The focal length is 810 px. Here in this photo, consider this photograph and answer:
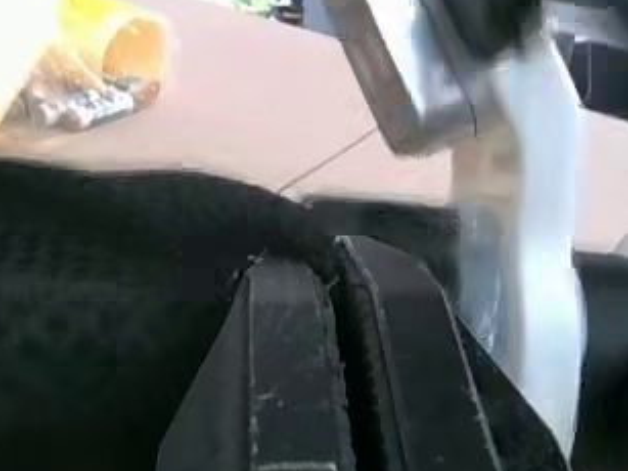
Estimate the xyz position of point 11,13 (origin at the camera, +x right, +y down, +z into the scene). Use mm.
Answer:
(-165, -121, 423)

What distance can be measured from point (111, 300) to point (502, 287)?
6.7 centimetres

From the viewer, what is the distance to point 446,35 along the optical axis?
13.4cm

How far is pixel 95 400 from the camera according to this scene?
91 mm

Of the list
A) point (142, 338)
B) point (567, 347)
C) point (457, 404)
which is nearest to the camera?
point (457, 404)

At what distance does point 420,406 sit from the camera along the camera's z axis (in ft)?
0.218

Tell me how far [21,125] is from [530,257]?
373mm

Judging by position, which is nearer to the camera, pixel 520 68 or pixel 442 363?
pixel 442 363

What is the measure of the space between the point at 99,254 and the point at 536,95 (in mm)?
75

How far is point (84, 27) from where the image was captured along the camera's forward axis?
0.463 m

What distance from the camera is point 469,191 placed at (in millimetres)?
141

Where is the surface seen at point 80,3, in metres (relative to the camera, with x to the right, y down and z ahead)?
(-0.139, -0.139, 0.467)

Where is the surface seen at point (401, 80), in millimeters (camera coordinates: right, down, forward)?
(14, -26, 134)

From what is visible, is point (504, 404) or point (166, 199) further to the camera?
point (166, 199)

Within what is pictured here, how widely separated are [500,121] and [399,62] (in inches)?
0.77

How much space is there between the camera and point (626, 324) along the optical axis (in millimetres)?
142

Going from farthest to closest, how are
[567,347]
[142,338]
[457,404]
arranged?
[567,347] → [142,338] → [457,404]

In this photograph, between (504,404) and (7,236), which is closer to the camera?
(504,404)

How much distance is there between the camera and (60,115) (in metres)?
0.451

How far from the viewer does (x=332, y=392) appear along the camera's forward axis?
0.066 meters

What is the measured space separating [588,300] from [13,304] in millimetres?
94

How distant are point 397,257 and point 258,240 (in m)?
0.028

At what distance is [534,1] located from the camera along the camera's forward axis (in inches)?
4.93
